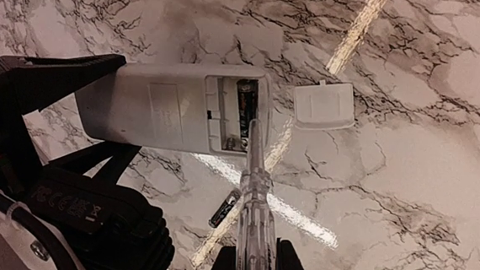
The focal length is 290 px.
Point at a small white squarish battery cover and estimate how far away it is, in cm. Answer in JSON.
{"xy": [324, 106], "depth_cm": 23.1}
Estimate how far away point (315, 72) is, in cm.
23.2
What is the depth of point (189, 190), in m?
0.270
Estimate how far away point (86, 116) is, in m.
0.175
